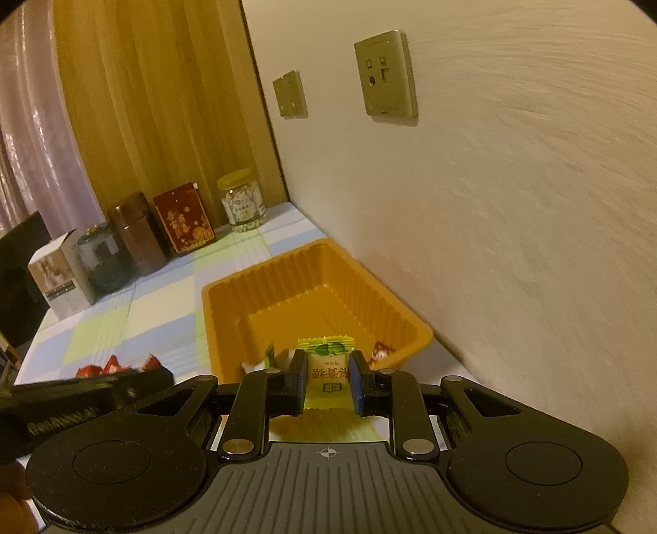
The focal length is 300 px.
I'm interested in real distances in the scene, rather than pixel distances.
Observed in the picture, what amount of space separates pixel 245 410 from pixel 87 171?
2.765ft

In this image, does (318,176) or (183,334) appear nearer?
(183,334)

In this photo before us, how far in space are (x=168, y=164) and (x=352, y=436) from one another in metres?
0.735

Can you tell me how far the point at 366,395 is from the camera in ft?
0.302

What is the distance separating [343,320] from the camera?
1.359 feet

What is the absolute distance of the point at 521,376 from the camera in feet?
0.739

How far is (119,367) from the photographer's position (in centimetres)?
39.2

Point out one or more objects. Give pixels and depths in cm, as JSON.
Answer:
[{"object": "yellow-wrapped candy", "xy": [327, 368], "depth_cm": 13.3}]

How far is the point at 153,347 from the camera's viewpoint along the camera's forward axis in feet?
1.477

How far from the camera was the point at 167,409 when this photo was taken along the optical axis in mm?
74

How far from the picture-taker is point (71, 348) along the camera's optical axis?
490 mm

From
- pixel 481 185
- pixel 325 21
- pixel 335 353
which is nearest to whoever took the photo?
pixel 335 353

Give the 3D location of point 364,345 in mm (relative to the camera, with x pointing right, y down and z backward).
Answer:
(46, 74, -369)

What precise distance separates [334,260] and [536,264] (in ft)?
0.992

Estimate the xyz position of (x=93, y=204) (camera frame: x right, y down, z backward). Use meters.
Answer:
(-1.248, -0.427, -1.260)

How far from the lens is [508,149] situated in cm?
16.3

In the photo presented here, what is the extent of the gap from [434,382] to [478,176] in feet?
0.695

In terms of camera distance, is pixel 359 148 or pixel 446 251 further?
pixel 359 148
